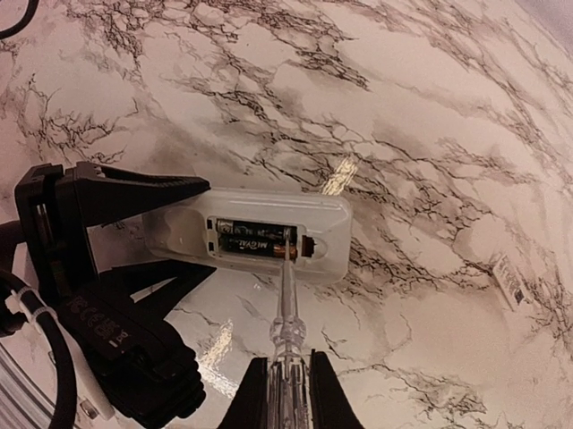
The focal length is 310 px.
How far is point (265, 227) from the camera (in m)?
0.163
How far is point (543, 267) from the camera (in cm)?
21.8
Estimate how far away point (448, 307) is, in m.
0.210
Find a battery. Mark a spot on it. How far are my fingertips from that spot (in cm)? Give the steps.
Where the fingertips would meet: pixel (286, 366), depth: about 9.4 cm
Battery: pixel (255, 230), depth: about 16.5 cm
Ahead = object depth - fingertip depth = 16.5 - 9.4 = 7.1 cm
Right of the fingertips: about -1.5 cm
Down from the fingertips: about -4.2 cm
Distance = sqrt(ahead^2 + right^2 + down^2) = sqrt(7.1^2 + (-1.5)^2 + (-4.2)^2) = 8.4 cm
